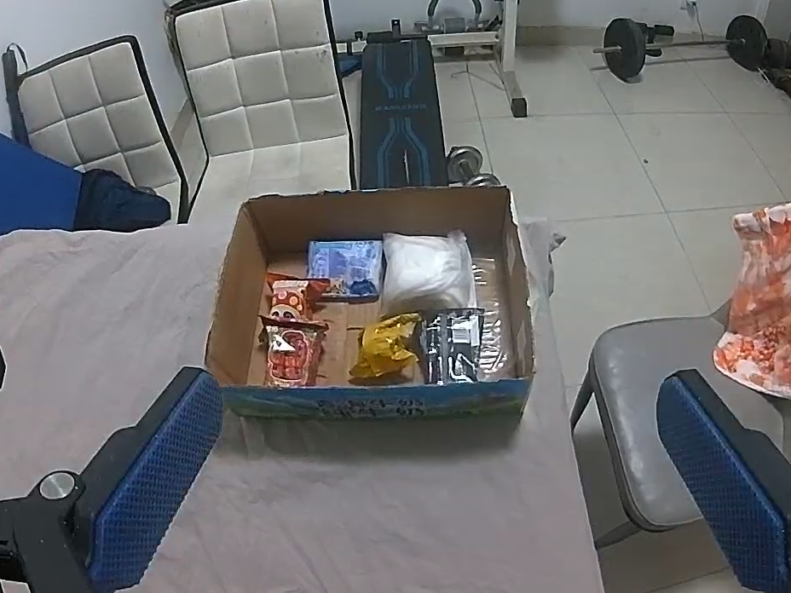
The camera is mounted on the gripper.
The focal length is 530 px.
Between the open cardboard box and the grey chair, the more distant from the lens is the grey chair.
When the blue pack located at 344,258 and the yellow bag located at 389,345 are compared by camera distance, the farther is the blue pack.
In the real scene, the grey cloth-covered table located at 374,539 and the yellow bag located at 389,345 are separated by 21.7 cm, point to point.
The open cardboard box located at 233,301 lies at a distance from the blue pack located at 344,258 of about 15.2 cm.
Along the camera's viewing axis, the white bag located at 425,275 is 61.8 cm out.
